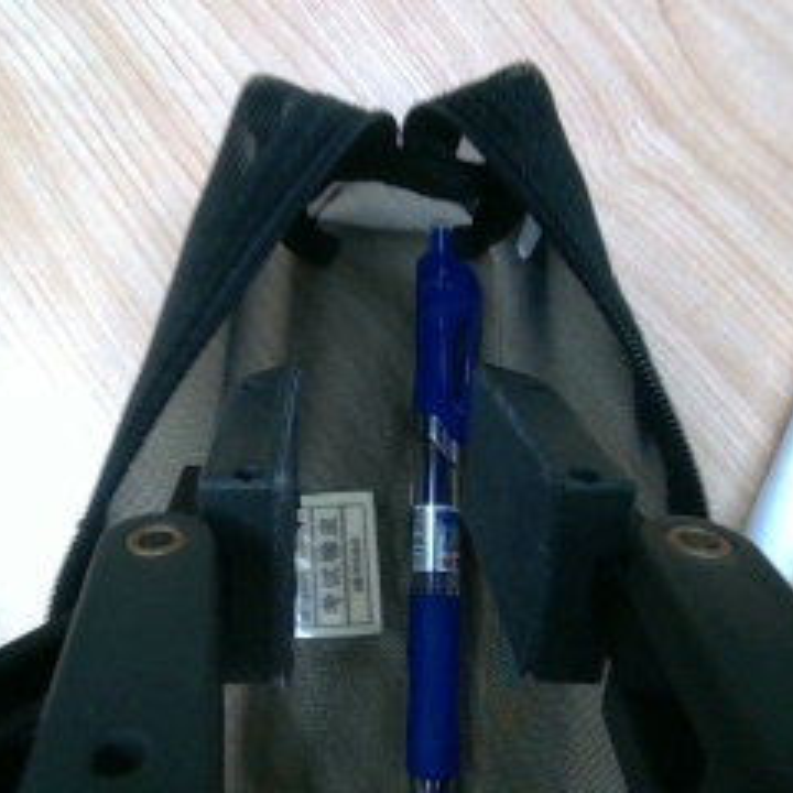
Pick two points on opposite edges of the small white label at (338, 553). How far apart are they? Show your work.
Actual span ≈ 3.4 cm
Opposite edges: (338, 493), (338, 636)
Span in pixels = 636 − 493 = 143 px
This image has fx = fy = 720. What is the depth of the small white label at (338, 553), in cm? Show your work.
Depth = focal length × actual span / span in pixels = 720 × 3.4 / 143 = 17.1 cm
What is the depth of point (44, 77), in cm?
22.2
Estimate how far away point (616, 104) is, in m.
0.21
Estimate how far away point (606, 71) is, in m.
0.21
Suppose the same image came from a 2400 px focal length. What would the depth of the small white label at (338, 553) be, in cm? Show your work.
Depth = focal length × actual span / span in pixels = 2400 × 3.4 / 143 = 57.1 cm
